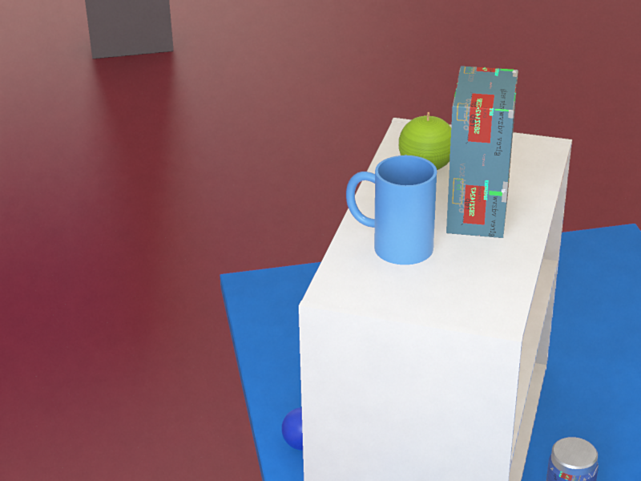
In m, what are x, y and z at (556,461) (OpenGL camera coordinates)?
(0.285, -0.267, -1.513)

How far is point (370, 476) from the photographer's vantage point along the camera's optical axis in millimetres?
1421

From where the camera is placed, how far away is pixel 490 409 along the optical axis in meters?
1.316

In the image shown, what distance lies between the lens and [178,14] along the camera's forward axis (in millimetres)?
4995

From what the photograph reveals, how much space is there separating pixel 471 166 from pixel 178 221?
2435 millimetres

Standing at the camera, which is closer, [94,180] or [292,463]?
[292,463]

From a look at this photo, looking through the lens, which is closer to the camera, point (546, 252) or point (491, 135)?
point (491, 135)

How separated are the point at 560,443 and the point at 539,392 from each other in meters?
0.213

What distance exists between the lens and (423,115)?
426.2cm

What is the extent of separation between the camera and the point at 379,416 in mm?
1367

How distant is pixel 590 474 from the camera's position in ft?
4.966

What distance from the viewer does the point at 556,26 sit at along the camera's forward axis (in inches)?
190.59

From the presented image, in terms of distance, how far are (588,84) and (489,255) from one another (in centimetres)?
319.1

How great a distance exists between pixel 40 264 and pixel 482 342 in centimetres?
248.0

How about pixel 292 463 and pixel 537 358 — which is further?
pixel 537 358

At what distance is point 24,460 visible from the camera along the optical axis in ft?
9.505

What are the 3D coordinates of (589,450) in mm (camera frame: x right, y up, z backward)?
(327, -255, -1524)
